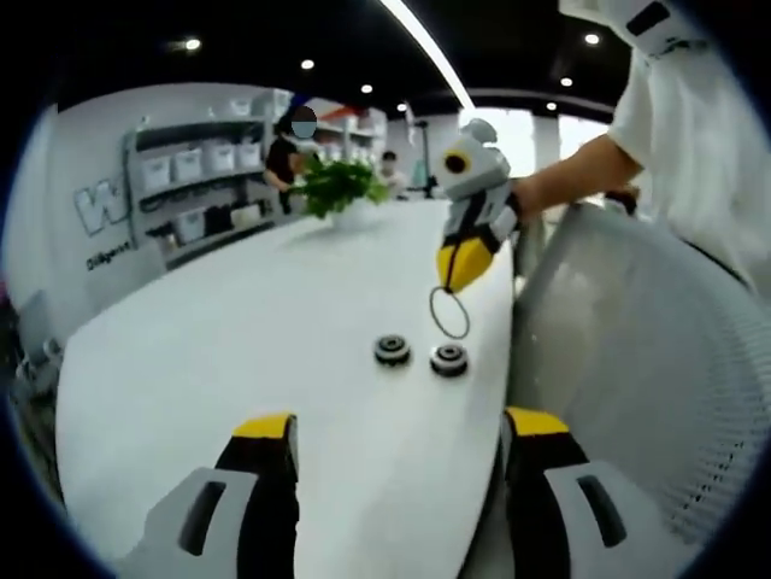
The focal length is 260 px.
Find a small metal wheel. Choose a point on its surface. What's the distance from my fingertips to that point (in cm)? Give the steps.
Where the fingertips would meet: at (401, 416), depth ≈ 11.6 cm
Small metal wheel: at (448, 358), depth ≈ 26.2 cm
Ahead = object depth - fingertip depth = 26.2 - 11.6 = 14.6 cm
Right of the fingertips ≈ 5.3 cm
Down from the fingertips ≈ 0.7 cm
Straight-line distance = √(ahead² + right² + down²) = √(14.6² + 5.3² + 0.7²) = 15.5 cm
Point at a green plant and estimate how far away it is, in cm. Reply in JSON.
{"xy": [335, 183], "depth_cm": 83.1}
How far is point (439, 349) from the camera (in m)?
0.278
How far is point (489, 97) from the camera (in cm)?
369.2
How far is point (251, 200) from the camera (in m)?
2.508
